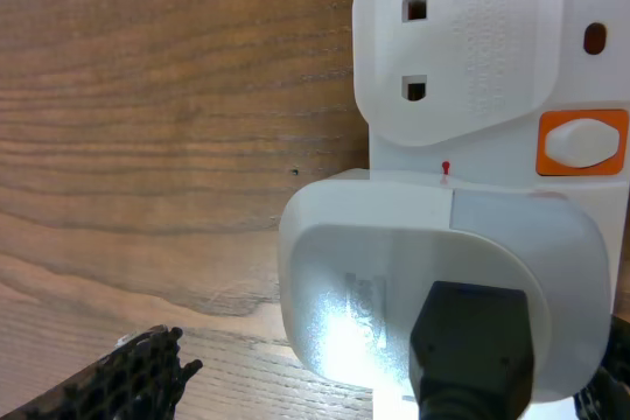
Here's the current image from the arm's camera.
Horizontal alignment with the white adapter at (499, 81) requires moving which way, left or right?
A) left B) right

B

Depth of the white adapter at (499, 81) from the viewer?
A) 13 cm B) 9 cm

B

How far is the white adapter at (499, 81) from the tool's pointing line, up or down, in the wrist camera image?
A) 6 cm up B) 6 cm down

A

